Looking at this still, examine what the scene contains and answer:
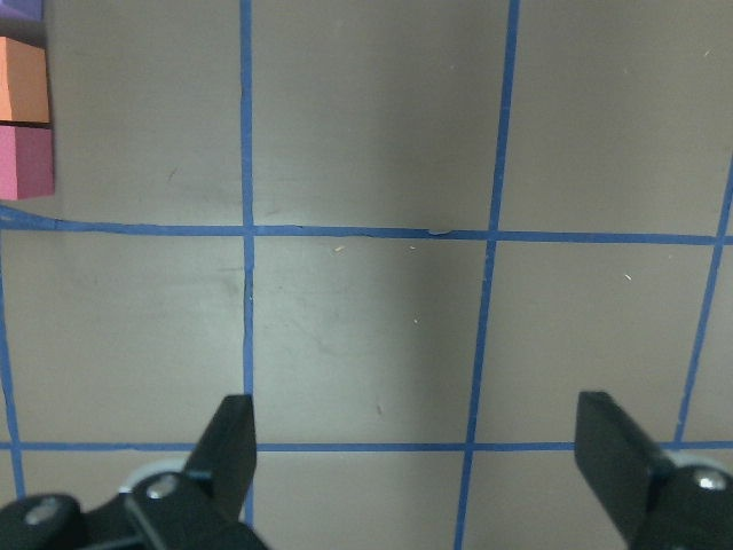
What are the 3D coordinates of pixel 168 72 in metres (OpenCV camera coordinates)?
(-0.185, -0.179, 0.478)

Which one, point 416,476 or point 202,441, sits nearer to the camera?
point 202,441

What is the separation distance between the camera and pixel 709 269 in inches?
22.09

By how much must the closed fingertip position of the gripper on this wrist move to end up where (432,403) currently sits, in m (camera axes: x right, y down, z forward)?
(0.049, 0.102, 0.417)

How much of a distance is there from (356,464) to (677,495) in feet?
1.727

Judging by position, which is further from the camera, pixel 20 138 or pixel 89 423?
pixel 89 423

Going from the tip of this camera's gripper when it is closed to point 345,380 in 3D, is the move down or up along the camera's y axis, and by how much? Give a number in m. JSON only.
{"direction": "down", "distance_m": 0.074}

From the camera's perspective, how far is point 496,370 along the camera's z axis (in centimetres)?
57.2

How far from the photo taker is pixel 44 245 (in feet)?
1.662

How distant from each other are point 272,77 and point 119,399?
35.6 cm

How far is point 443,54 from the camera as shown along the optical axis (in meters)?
0.491

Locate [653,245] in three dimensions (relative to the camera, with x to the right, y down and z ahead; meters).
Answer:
(0.285, -0.028, 0.550)

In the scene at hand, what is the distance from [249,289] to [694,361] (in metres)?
0.485

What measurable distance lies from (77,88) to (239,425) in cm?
46.3

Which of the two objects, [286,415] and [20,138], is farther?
[286,415]

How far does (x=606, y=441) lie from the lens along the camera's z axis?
0.125 metres

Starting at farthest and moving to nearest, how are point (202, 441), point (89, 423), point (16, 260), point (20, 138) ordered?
point (89, 423)
point (16, 260)
point (20, 138)
point (202, 441)

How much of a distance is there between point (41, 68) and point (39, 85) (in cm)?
1.5

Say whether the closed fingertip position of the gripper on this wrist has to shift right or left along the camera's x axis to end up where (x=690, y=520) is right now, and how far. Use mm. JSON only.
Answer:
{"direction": "right", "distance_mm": 39}

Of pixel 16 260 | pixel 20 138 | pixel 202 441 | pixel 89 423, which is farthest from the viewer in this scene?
pixel 89 423

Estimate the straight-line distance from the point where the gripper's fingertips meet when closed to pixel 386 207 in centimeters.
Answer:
37.6

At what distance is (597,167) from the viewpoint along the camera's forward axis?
526mm

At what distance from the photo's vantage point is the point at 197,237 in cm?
51.5

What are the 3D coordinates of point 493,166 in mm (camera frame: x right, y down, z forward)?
(114, -103, 519)

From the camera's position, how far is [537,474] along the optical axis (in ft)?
1.992

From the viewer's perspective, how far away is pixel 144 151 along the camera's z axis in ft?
1.617

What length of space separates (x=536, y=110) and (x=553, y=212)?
10.0cm
